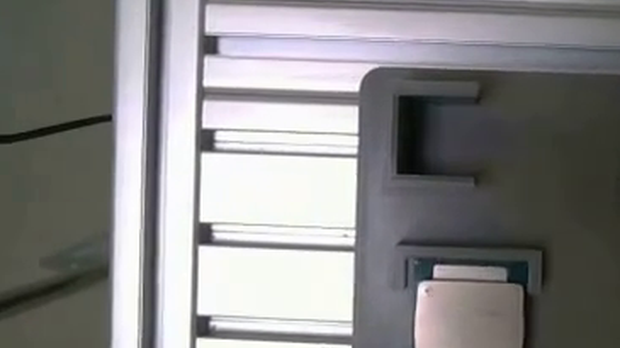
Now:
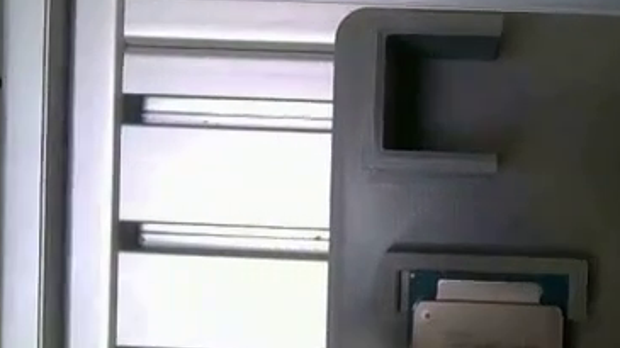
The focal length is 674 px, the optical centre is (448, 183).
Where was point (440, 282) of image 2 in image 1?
[436, 267]
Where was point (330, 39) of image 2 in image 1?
[356, 89]
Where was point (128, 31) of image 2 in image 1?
[205, 82]
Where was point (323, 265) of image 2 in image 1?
[351, 255]
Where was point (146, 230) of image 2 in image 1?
[218, 229]
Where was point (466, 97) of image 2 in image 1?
[455, 132]
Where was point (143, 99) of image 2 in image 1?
[216, 132]
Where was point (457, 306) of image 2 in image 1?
[448, 284]
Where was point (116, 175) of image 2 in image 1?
[196, 189]
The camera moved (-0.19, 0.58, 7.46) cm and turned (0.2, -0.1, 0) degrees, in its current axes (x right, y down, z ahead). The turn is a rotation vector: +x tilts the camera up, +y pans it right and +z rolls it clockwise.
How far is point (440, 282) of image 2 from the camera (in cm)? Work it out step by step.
In image 1: (436, 267)
Lens distortion: small
Without the rotation = (436, 267) rotated by (-0.2, 0.1, 0) degrees = (437, 269)
Disparity in y = 269 - 282 = -13 px
Pixels from centre = 269 - 183 = 86 px
Depth = (focal length * move down - pixels from centre * move ahead) / disparity = (674 * 0.58 - 86 * 7.46) / (-13) = (390.92 - 641.56) / (-13) = -250.64 / (-13) = 19.3 cm
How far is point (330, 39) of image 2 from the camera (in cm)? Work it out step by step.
In image 1: (356, 89)
Lens distortion: small
Without the rotation = (356, 89) rotated by (-0.2, 0.1, 0) degrees = (357, 91)
Disparity in y = 91 - 39 = 52 px
Pixels from centre = 91 - 183 = -92 px
Depth = (focal length * move down - pixels from centre * move ahead) / disparity = (674 * 0.58 - (-92) * 7.46) / 52 = (390.92 - (-686.32)) / 52 = 1077.24 / 52 = 20.7 cm
